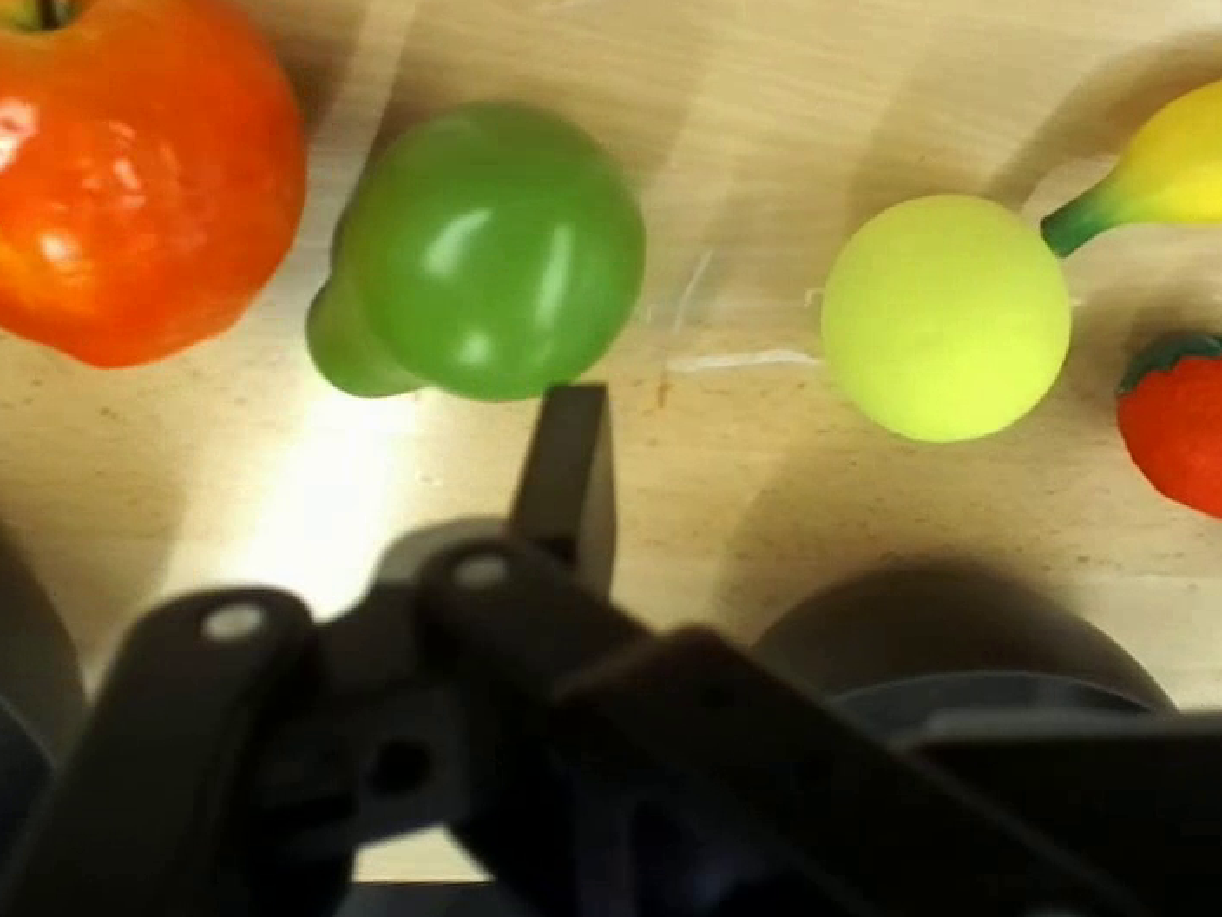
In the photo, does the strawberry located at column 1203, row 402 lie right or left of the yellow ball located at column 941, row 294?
Right
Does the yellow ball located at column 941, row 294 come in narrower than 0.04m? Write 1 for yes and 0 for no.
0
